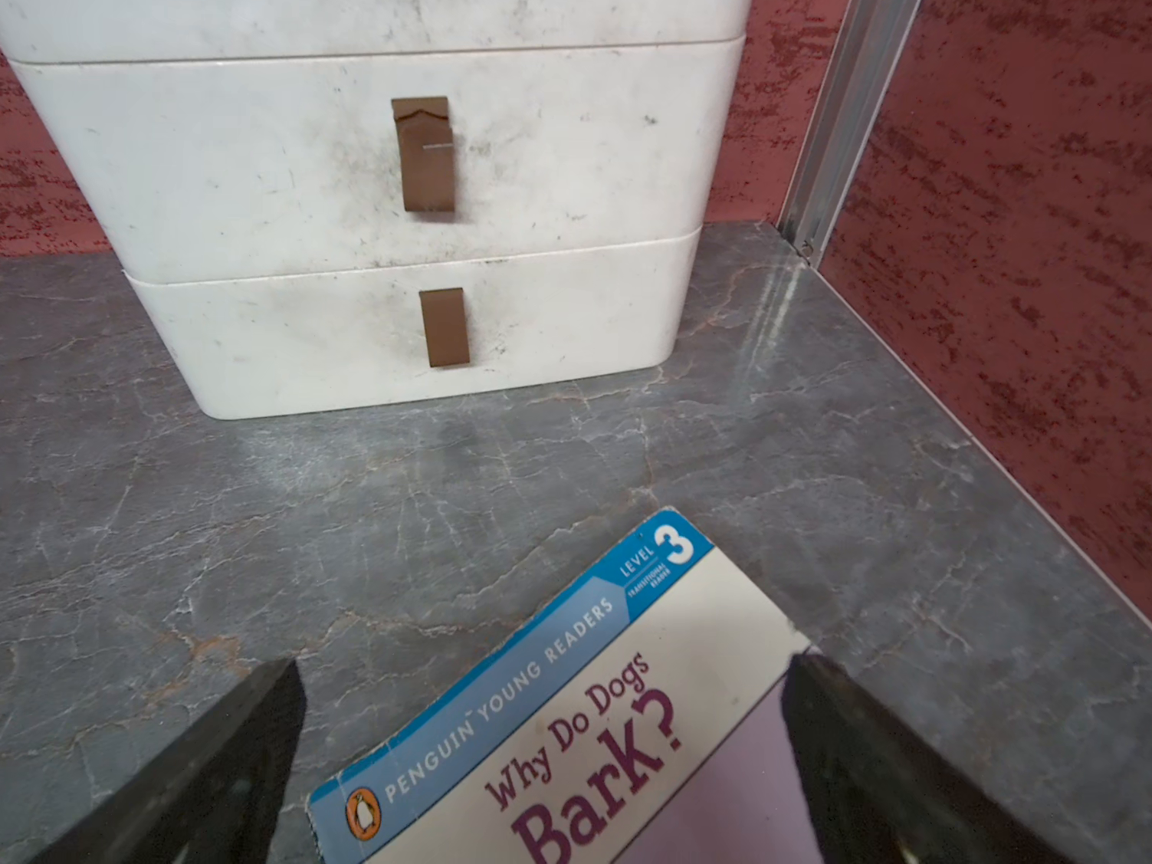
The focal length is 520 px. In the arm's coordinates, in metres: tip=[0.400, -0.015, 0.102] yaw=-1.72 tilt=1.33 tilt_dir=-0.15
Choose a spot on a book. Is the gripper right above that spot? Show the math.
Book: at (608, 744)
Spot straight below the gripper: (541, 816)
Error right in the image ≈ 0.020 m
Error up in the image ≈ 0.016 m
Image right, in the arm's axes = (cos(yaw), sin(yaw)) = (cos(-1.72), sin(-1.72)) = (-0.149, -0.989)
Image up, in the arm's axes = (-sin(yaw), cos(yaw)) = (0.989, -0.149)
Move = error right * image right + error up * image up = 0.020 * (-0.149, -0.989) + 0.016 * (0.989, -0.149) = (0.013, -0.022) m
New position = tip + move = (0.400, -0.015) + (0.013, -0.022) = (0.413, -0.037) m
Length of the move = sqrt(0.013^2 + (-0.022)^2) = 0.026 m
Lined up (within 0.02 m)? 0.026 >= 0.02, so no
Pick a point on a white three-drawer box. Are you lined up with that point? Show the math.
White three-drawer box: at (393, 152)
Spot straight below the gripper: (541, 816)
Error right in the image ≈ -0.056 m
Error up in the image ≈ 0.170 m
Image right, in the arm's axes = (cos(yaw), sin(yaw)) = (cos(-1.72), sin(-1.72)) = (-0.149, -0.989)
Image up, in the arm's axes = (-sin(yaw), cos(yaw)) = (0.989, -0.149)
Move = error right * image right + error up * image up = -0.056 * (-0.149, -0.989) + 0.170 * (0.989, -0.149) = (0.176, 0.030) m
New position = tip + move = (0.400, -0.015) + (0.176, 0.030) = (0.576, 0.015) m
Length of the move = sqrt(0.176^2 + 0.030^2) = 0.179 m
Lined up (within 0.02 m)? 0.179 >= 0.02, so no
